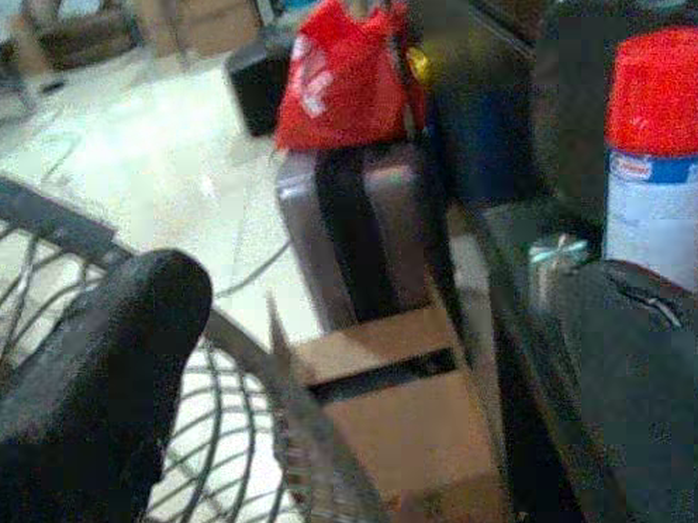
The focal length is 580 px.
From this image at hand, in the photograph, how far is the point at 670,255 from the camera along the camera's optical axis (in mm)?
329

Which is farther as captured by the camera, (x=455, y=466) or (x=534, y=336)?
(x=455, y=466)

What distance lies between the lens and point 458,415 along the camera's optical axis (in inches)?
29.82

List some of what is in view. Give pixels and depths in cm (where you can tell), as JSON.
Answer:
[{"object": "fan grille", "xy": [277, 468]}, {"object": "suitcase", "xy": [353, 221], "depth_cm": 89.7}]

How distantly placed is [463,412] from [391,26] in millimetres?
559

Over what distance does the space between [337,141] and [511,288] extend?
502 mm

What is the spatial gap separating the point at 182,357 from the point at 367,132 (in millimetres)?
838

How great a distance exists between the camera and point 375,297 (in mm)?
974

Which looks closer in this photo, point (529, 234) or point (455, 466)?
point (529, 234)

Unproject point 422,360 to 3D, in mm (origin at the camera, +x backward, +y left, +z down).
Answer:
(-856, -109, 148)

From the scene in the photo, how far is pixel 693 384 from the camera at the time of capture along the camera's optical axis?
0.225 feet

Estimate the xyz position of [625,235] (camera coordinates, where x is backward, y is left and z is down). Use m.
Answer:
(-0.339, -0.164, -0.015)

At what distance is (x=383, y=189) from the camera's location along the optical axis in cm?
86.9

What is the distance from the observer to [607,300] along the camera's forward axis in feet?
0.284

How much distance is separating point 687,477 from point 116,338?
0.233ft

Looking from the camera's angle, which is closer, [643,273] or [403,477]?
[643,273]

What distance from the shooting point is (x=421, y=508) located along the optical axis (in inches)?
28.45

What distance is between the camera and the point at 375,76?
85.5 cm
